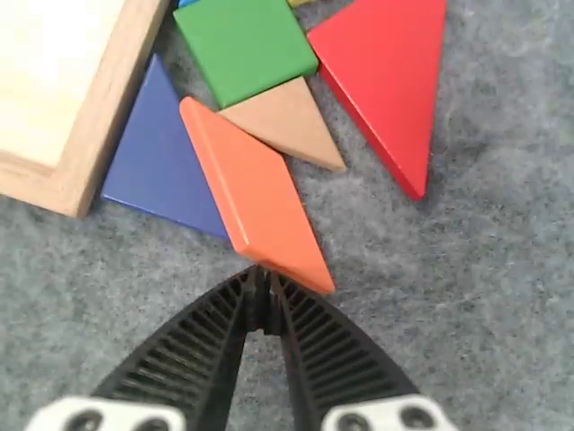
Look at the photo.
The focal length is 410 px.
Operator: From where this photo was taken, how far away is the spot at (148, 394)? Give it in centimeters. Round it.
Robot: The camera is 8 centimeters from the spot at (148, 394).
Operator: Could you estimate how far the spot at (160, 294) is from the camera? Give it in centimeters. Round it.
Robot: Roughly 13 centimeters from the viewpoint.
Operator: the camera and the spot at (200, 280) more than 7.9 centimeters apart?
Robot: Yes.
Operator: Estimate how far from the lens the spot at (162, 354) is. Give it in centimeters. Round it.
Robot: Close to 9 centimeters.
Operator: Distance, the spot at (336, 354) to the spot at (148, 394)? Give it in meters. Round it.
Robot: Best guess: 0.04 meters.
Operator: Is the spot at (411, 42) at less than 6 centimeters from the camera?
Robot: No.
